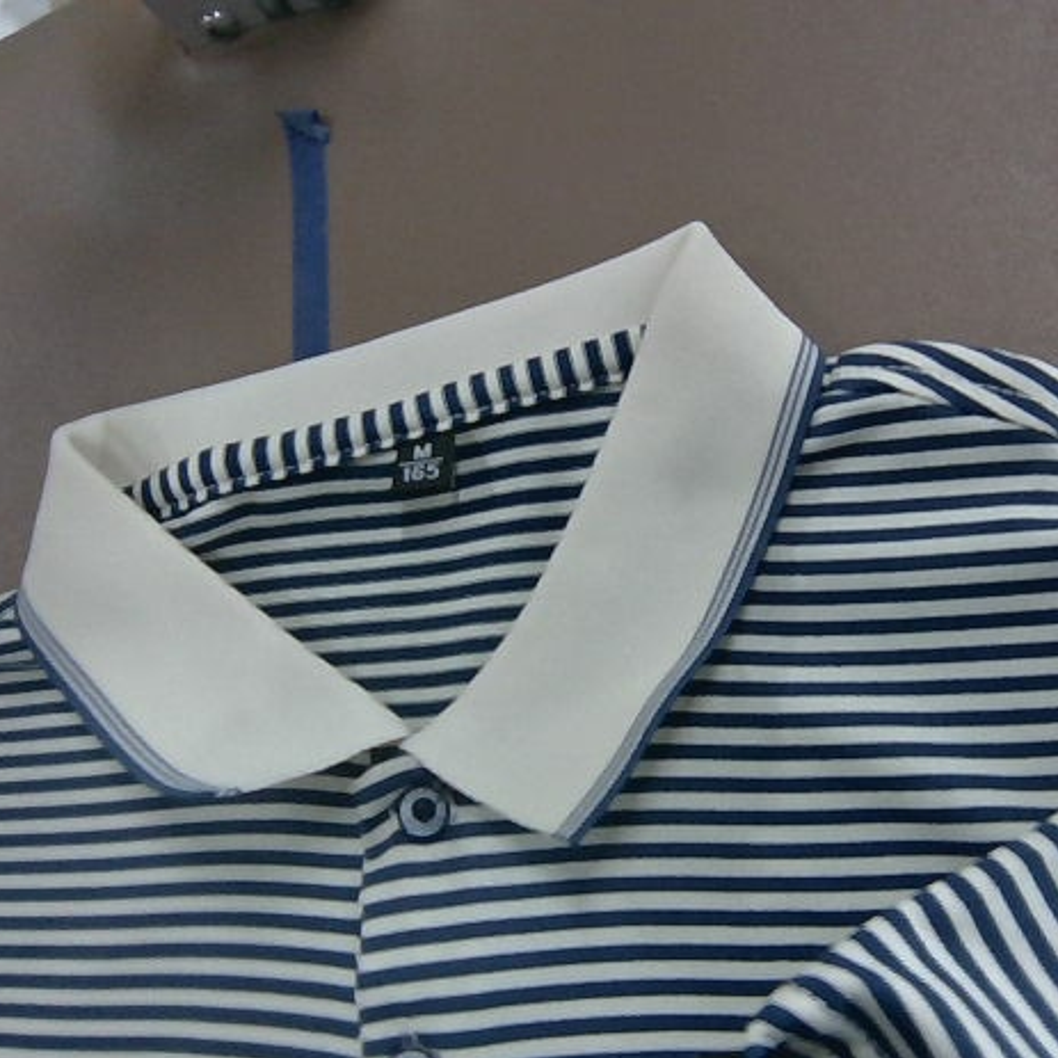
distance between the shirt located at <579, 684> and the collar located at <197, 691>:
8.5cm
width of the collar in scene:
16.0cm
